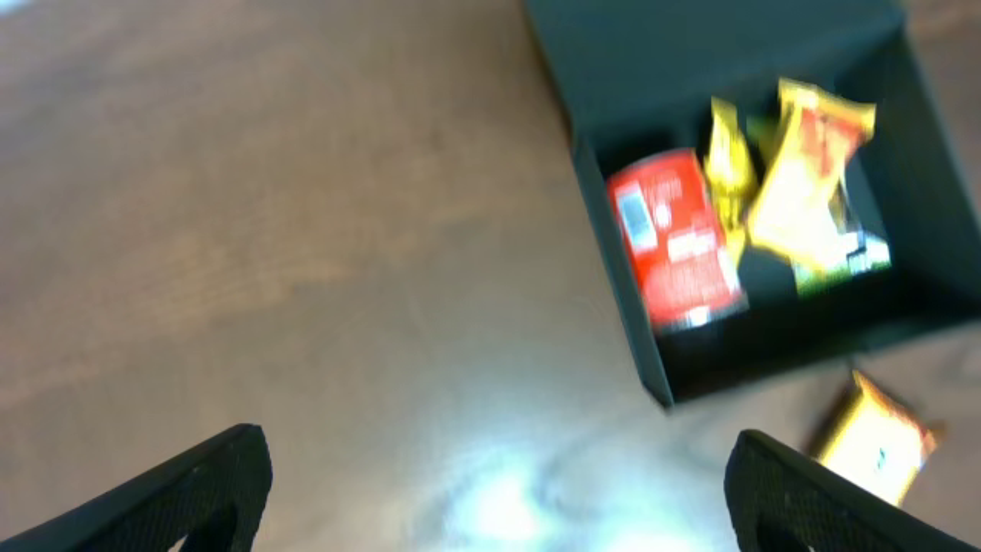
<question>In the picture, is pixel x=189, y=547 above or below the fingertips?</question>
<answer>below</answer>
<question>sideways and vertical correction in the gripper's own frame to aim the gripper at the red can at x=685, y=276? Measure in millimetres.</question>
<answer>117 millimetres to the right; 62 millimetres down</answer>
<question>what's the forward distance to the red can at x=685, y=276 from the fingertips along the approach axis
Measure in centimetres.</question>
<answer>20.2 centimetres</answer>
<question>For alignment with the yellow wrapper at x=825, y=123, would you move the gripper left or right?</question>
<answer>right</answer>
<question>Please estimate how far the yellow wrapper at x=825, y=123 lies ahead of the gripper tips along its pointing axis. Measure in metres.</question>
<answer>0.254 metres</answer>
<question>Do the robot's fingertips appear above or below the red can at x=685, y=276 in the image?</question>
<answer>below</answer>
